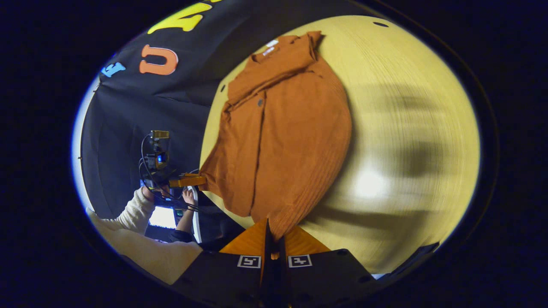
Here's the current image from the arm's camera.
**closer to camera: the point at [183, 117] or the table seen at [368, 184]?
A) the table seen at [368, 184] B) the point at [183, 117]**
A) the table seen at [368, 184]

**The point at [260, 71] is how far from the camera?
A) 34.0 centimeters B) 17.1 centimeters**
A) 34.0 centimeters

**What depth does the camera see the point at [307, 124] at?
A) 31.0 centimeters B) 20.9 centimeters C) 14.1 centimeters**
B) 20.9 centimeters

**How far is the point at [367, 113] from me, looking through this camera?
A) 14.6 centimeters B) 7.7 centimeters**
A) 14.6 centimeters

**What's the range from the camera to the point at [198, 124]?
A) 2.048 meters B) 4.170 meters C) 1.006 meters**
C) 1.006 meters

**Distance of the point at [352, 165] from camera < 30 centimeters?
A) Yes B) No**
A) Yes

